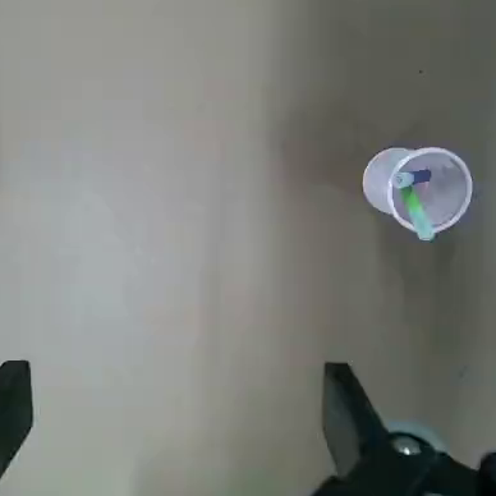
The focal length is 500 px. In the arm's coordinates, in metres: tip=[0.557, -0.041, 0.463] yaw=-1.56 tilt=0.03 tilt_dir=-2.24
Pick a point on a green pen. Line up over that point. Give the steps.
Green pen: at (417, 215)
Where the gripper would land: (199, 196)
Gap right in the picture ~ 0.234 m
Gap up in the picture ~ -0.011 m
Picture right, in the arm's axes = (cos(yaw), sin(yaw)) = (cos(-1.56), sin(-1.56)) = (0.011, -1.000)
Picture up, in the arm's axes = (-sin(yaw), cos(yaw)) = (1.000, 0.011)
Move = gap right * picture right + gap up * picture up = 0.234 * (0.011, -1.000) + (-0.011) * (1.000, 0.011) = (-0.008, -0.234) m
New position = tip + move = (0.557, -0.041) + (-0.008, -0.234) = (0.549, -0.275) m
Distance to move = sqrt((-0.008)**2 + (-0.234)**2) = 0.234 m
Lined up already (within 0.02 m)? 0.234 >= 0.02, so no
